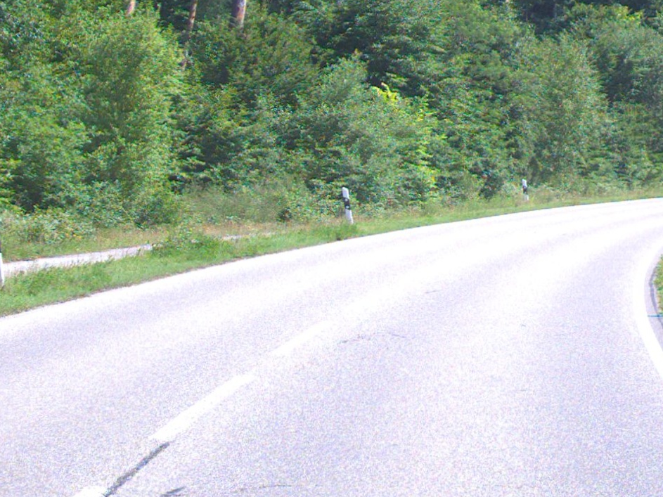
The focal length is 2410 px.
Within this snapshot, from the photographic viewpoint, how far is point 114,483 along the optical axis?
443 inches

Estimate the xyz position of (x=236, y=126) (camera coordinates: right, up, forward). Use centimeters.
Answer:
(-300, 381, 7614)

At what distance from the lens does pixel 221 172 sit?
75969 millimetres

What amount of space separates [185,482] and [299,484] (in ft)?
1.79

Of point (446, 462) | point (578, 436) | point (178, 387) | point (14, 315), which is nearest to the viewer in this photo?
point (446, 462)

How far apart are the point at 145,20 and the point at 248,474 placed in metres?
50.4

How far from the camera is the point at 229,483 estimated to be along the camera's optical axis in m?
11.4

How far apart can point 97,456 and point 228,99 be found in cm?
6438

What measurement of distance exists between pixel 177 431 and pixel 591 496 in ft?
10.3

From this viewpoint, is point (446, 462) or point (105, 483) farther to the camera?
point (446, 462)

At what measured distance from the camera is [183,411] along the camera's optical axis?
1446cm

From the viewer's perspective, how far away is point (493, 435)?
44.1 feet

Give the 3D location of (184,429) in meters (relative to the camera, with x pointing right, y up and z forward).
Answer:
(-0.82, -1.01, 13.55)

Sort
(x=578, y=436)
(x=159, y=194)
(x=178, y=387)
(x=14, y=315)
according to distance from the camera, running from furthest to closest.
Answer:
(x=159, y=194) → (x=14, y=315) → (x=178, y=387) → (x=578, y=436)

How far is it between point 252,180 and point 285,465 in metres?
64.9

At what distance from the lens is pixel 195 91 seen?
231ft

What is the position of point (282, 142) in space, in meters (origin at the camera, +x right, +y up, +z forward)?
(-1.55, 3.35, 76.42)

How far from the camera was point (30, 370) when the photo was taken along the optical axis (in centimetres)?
1687

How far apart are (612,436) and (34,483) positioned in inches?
144

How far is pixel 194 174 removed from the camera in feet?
232

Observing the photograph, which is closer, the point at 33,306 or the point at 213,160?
the point at 33,306

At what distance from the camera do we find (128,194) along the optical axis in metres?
59.1

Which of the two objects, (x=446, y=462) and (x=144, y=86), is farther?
(x=144, y=86)
